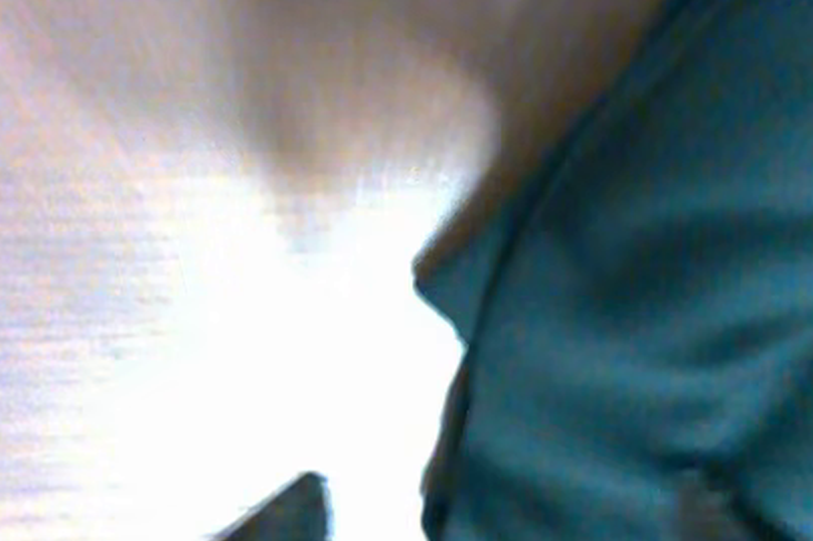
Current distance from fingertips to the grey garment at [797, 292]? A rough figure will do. approx. 0.11 meters
